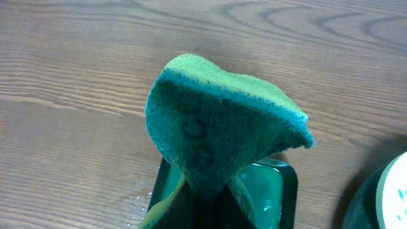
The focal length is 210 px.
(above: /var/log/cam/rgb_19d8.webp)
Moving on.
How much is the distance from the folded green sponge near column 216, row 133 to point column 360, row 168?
Estimated: 36 centimeters.

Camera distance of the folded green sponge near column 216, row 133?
Approximately 7 centimeters.

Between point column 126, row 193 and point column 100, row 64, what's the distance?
Estimated: 24 centimeters.

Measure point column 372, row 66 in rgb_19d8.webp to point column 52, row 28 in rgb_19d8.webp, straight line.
Approximately 63 centimeters.

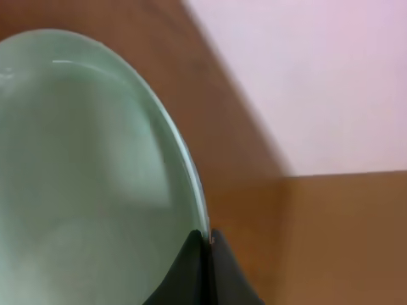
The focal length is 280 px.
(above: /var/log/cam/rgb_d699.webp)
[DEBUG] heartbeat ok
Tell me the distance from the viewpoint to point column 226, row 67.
About 58 centimeters from the camera.

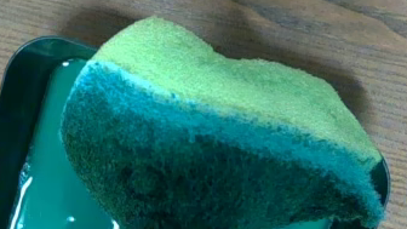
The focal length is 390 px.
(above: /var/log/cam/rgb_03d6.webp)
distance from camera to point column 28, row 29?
It's about 22 centimeters away.

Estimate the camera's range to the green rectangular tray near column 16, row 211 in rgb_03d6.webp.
The green rectangular tray near column 16, row 211 in rgb_03d6.webp sits about 23 centimeters away.

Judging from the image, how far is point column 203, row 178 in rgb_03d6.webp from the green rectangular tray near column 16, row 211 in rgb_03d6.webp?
~20 centimeters

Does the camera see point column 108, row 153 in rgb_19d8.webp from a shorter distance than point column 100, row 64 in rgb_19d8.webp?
yes

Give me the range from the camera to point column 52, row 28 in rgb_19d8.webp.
Looks like 41 centimeters.

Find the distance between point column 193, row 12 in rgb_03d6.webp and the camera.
Around 22 centimeters.

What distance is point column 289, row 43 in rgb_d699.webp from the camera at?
50 centimeters from the camera.

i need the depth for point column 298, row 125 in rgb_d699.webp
About 67 centimeters.

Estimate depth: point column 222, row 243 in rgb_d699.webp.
8 centimeters from the camera.

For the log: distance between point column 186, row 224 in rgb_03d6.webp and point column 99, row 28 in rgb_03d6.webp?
Somewhere around 18 centimeters.

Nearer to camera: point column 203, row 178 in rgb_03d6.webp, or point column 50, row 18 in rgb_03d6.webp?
Point column 203, row 178 in rgb_03d6.webp, by the look of it.

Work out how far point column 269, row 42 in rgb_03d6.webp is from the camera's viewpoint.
It's roughly 22 centimeters from the lens.

